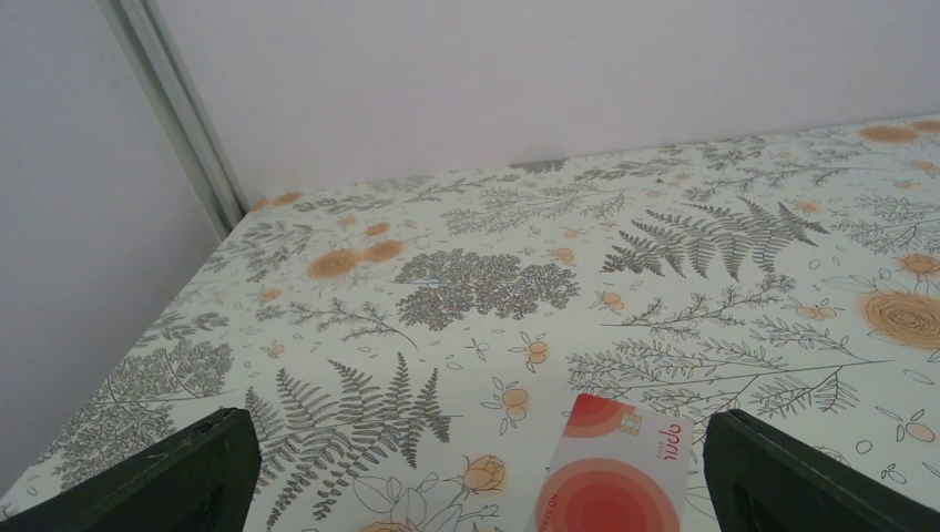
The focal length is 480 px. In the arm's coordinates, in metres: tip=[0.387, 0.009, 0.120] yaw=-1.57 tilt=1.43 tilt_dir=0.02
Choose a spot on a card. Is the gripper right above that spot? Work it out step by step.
Card: at (615, 484)
Spot straight below the gripper: below the picture
Error right in the picture ≈ 0.041 m
Error up in the picture ≈ 0.057 m
Picture right, in the arm's axes = (cos(yaw), sin(yaw)) = (cos(-1.57), sin(-1.57)) = (0.001, -1.000)
Picture up, in the arm's axes = (-sin(yaw), cos(yaw)) = (1.000, 0.001)
Move = error right × picture right + error up × picture up = 0.041 × (0.001, -1.000) + 0.057 × (1.000, 0.001) = (0.057, -0.041) m
New position = tip + move = (0.387, 0.009) + (0.057, -0.041) = (0.444, -0.032) m
Length of the move = √(0.057² + (-0.041)²) = 0.070 m
Lined up (within 0.02 m)? 0.070 ≥ 0.02, so no
